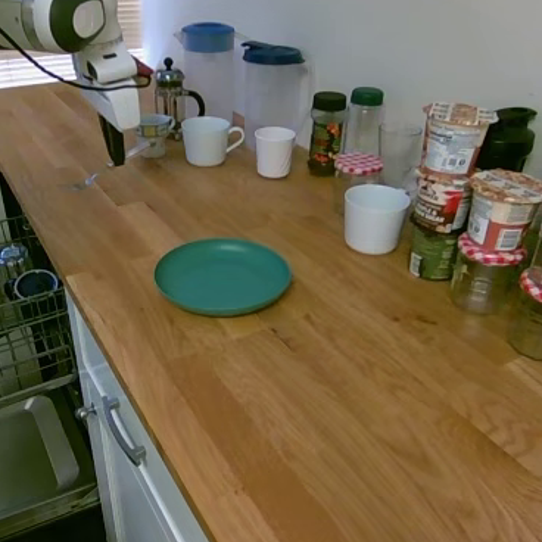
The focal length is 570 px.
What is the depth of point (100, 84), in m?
0.874
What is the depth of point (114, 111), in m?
0.882
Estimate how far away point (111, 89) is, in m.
0.870
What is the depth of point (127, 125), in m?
0.903
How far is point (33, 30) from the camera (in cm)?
77.6
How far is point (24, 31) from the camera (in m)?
0.784
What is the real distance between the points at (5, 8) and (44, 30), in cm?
6.7
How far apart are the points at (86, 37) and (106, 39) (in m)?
0.079
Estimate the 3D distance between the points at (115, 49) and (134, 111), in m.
0.097
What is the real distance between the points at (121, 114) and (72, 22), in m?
0.153
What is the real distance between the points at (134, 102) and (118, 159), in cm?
15.9
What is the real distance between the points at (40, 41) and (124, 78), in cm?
13.4
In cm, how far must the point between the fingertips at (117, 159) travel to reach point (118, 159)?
1.2
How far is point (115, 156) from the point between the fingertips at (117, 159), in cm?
1.9
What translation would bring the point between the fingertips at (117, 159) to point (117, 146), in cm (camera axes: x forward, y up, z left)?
-3.3, 1.6, -0.6
